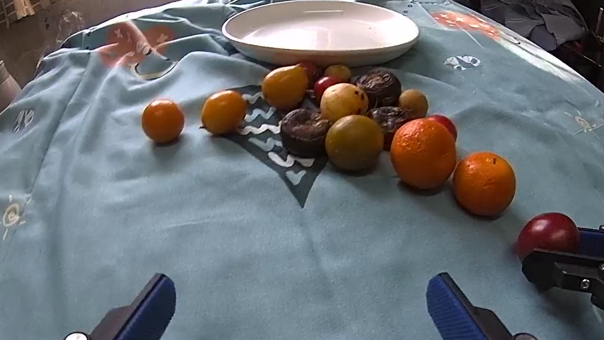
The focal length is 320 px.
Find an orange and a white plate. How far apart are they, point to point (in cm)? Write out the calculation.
Orange: pixel (422, 152), depth ~ 18.8 cm
White plate: pixel (287, 32), depth ~ 41.7 cm
Gap in the image plane ~ 21.8 cm
Depth gap = 41.7 - 18.8 = 22.9 cm
Distance = sqrt(gap in the image plane**2 + depth gap**2) = sqrt(21.8**2 + 22.9**2) = 31.6 cm
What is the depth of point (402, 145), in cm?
19.4
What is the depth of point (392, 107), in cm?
24.7
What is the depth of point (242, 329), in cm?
14.3
